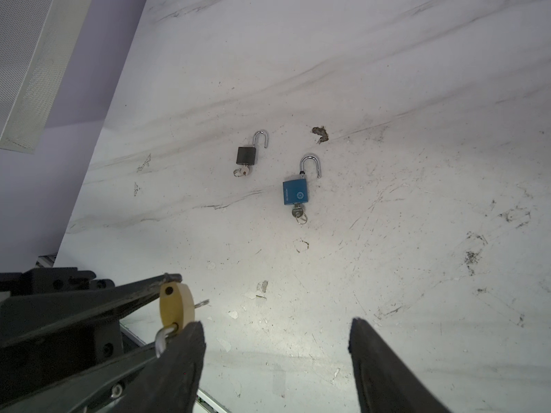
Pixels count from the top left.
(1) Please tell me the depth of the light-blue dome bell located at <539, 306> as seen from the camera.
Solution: No light-blue dome bell in this image.
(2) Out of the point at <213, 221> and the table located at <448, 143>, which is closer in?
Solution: The table located at <448, 143>.
